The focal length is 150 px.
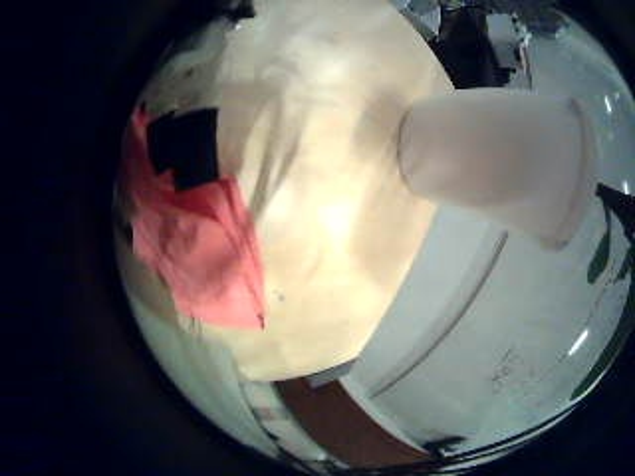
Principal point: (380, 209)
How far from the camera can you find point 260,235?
0.375 ft

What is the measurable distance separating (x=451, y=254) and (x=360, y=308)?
0.562m

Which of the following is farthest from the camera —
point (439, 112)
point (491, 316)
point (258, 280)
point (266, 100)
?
point (491, 316)

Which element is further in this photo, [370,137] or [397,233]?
[397,233]

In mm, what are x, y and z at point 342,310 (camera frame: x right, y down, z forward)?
(-68, 177, 226)

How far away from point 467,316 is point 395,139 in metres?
0.800

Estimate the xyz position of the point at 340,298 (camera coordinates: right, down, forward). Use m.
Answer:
(-0.065, 0.142, 0.211)

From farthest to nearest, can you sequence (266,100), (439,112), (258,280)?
(439,112) → (258,280) → (266,100)

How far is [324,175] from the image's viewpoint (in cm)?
13.8

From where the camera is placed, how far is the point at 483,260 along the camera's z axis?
56.6cm

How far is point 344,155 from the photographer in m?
0.144

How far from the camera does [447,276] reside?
25.92 inches

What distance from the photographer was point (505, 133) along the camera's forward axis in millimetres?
89

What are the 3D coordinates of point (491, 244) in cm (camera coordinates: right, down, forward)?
(48.7, 15.7, 55.6)

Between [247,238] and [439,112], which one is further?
[439,112]

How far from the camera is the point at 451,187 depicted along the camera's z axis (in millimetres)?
147

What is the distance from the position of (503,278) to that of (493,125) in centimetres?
68.7

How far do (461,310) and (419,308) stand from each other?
0.228 metres

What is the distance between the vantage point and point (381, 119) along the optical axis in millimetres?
156

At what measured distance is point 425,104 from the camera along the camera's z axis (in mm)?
154

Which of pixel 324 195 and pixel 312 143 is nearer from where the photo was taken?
pixel 312 143

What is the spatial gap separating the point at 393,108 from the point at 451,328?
908 millimetres

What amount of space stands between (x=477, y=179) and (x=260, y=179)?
18.9 cm
